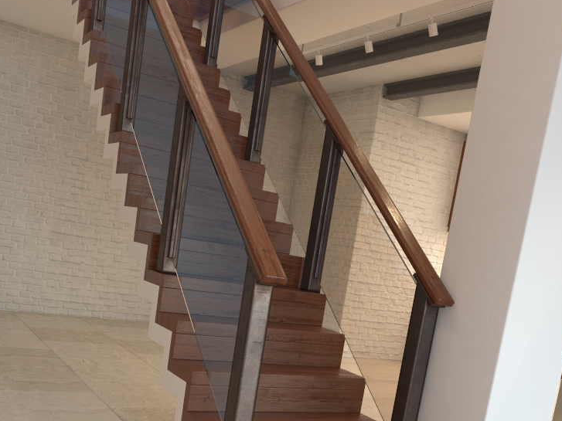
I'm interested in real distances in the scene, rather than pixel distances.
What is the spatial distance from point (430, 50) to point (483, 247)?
3.24 metres

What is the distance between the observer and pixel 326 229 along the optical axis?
3.94 m

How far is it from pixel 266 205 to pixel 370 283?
4.15 feet

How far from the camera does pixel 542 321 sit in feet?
9.41

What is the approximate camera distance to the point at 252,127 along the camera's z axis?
4.89 m

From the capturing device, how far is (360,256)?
3617mm

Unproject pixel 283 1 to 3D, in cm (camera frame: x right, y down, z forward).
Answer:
(3, -150, 544)

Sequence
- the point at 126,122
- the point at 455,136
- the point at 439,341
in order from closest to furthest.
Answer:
the point at 439,341, the point at 126,122, the point at 455,136

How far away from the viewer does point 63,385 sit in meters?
4.46

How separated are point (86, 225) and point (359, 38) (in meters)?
3.73

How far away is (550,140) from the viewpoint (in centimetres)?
281

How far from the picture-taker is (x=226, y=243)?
2981 millimetres

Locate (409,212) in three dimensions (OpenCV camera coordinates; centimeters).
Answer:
(149, 2, 798)

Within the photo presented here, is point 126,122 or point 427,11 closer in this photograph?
point 126,122

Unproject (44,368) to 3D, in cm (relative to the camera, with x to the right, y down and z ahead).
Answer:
(-173, 114, 487)

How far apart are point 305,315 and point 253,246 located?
130 cm

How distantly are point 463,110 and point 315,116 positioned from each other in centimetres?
355

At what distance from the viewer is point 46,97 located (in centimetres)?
752

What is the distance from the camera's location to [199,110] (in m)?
3.35

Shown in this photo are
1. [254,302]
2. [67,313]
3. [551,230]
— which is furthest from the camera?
[67,313]

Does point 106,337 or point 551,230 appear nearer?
point 551,230

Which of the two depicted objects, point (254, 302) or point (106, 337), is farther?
point (106, 337)

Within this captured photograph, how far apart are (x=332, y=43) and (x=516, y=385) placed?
394cm
